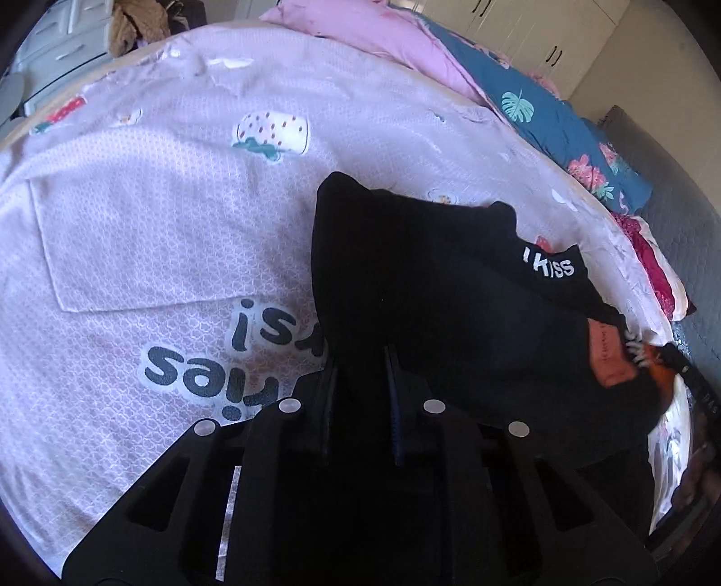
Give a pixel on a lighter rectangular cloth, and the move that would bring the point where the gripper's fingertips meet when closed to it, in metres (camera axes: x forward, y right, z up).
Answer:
(148,234), offset (-0.017, -0.111, 0.062)

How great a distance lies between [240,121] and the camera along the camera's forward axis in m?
0.175

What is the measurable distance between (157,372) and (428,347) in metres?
0.124

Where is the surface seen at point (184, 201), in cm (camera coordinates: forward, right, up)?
(12.8, -9.8, 4.8)

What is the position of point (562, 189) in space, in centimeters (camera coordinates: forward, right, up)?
(41.4, 39.8, 19.1)

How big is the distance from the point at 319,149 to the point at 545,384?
9.02 inches

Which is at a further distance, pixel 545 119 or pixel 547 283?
pixel 545 119

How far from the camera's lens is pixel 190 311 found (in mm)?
107

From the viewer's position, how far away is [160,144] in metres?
0.128

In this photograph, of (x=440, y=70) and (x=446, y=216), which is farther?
(x=440, y=70)

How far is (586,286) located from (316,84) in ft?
1.310

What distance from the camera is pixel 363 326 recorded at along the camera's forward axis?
0.398 ft

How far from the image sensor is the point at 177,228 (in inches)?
4.72

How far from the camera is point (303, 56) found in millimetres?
297

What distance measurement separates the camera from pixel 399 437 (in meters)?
0.067

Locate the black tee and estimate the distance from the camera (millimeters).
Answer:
[427,293], 148 millimeters

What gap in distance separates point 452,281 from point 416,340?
0.049 meters

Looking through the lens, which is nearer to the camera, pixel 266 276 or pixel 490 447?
pixel 490 447

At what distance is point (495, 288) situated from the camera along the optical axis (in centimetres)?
16.7
